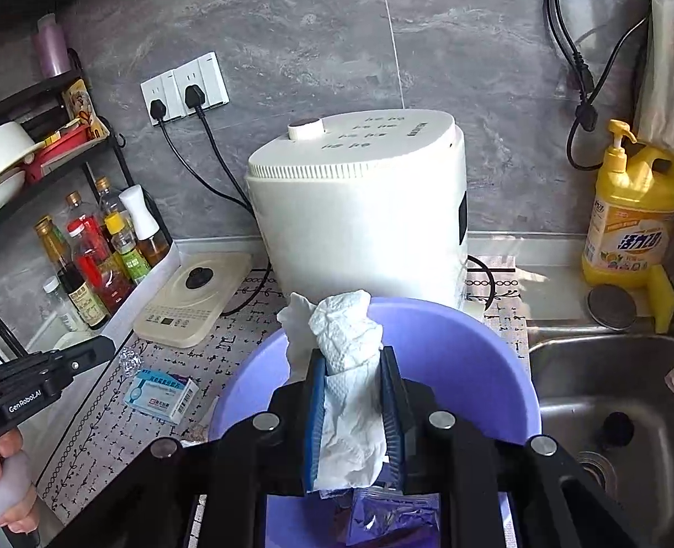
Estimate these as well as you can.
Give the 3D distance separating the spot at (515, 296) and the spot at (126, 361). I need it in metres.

0.583

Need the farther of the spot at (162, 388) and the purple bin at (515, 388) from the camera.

spot at (162, 388)

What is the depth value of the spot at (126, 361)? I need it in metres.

0.434

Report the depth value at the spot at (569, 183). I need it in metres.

0.389

